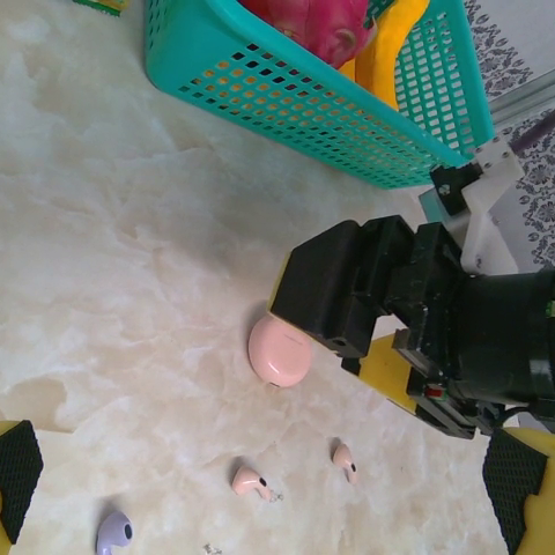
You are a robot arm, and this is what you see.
If the lavender earbud near 113,532 is the target, which direction of camera turn would worsen the aim, left or right?
right
If something struck the lavender earbud near 113,532 on its left as seen in the photo, would the lavender earbud near 113,532 move toward the edge or the middle of the frame?
the middle
